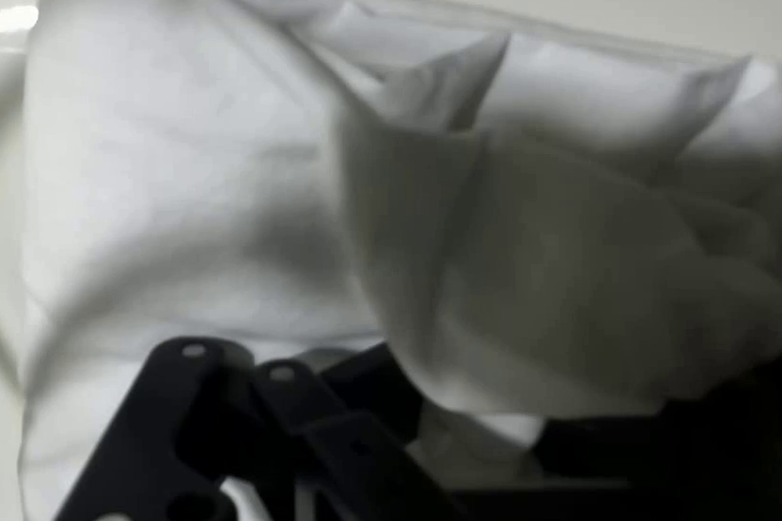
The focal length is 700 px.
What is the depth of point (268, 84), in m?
0.142
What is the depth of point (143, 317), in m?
0.152
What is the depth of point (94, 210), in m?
0.149
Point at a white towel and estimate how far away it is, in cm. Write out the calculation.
Location: (347, 167)
Opposite edges: (25, 252), (741, 370)
Apparent size = sqrt((741 - 25)^2 + (370 - 252)^2) = 726 px
True size ≈ 14.4 cm
Depth = focal length * true size / apparent size = 700 * 14.4 / 726 = 13.9 cm
